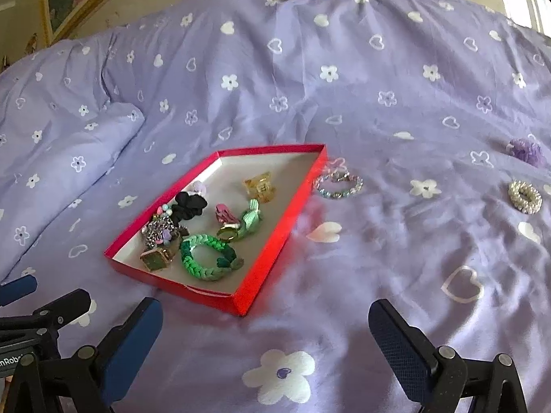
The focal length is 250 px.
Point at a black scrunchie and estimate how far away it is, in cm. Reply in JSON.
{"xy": [188, 207], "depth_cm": 30.3}
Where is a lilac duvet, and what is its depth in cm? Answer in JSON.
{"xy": [418, 94], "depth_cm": 40.3}
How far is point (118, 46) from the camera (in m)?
0.586
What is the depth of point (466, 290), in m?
0.135
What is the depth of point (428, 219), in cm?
21.2
